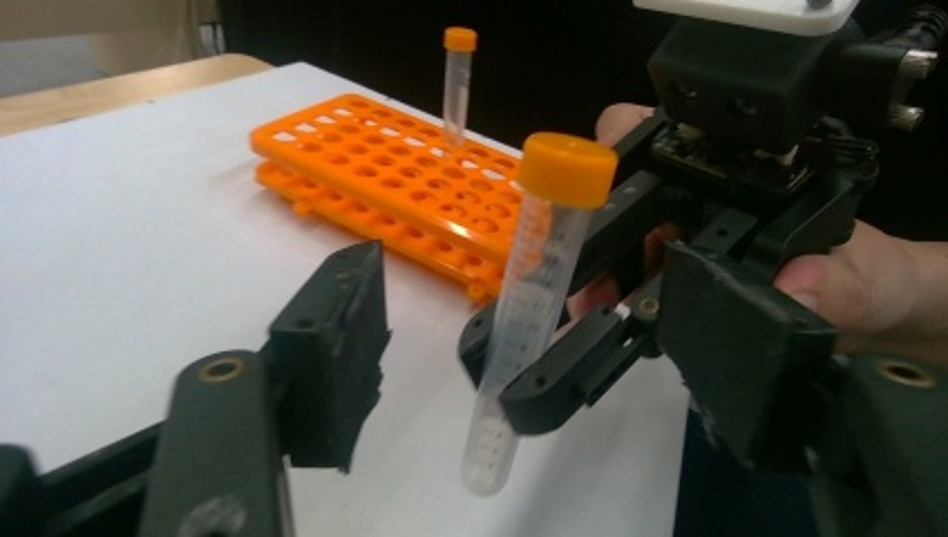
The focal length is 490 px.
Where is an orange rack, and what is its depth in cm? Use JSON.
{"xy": [363, 166], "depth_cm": 32.8}
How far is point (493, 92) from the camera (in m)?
1.081
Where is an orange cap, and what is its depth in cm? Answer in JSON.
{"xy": [566, 164], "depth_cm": 10.2}
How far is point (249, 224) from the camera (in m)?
0.330
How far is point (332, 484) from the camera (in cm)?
21.1
